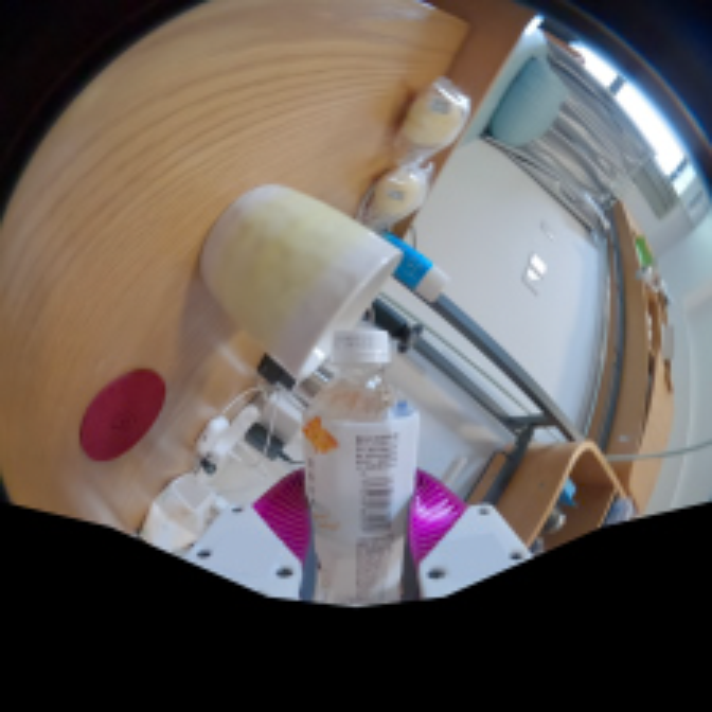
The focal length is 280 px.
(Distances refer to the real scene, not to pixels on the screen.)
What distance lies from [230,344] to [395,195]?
0.704 feet

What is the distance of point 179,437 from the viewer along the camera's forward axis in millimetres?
250

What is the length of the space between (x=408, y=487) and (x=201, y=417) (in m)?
0.27

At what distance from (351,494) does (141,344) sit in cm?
13.5

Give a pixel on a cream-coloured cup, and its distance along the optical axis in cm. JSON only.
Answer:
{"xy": [309, 268], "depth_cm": 11.0}

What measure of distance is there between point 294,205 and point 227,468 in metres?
0.54

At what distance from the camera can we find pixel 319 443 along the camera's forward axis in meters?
0.10

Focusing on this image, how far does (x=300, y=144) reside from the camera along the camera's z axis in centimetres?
12.1

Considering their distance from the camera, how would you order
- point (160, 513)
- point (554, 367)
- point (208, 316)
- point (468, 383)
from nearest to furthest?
point (208, 316) < point (160, 513) < point (468, 383) < point (554, 367)

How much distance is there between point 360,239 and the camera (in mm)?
118

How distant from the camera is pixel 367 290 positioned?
7.29 inches

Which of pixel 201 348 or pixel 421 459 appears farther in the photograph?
pixel 421 459

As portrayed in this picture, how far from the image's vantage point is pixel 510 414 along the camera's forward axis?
0.59 m

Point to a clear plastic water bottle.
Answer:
(363, 456)

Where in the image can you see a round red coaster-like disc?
(122, 408)

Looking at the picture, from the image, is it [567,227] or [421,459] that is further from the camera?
[567,227]

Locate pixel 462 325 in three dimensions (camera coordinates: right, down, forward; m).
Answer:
(0.170, -0.047, 0.429)

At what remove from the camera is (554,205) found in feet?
3.29

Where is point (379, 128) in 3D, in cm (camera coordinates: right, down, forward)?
(1.8, -18.2, 16.7)

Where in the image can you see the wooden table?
(144, 192)

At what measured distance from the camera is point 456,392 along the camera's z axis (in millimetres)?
628
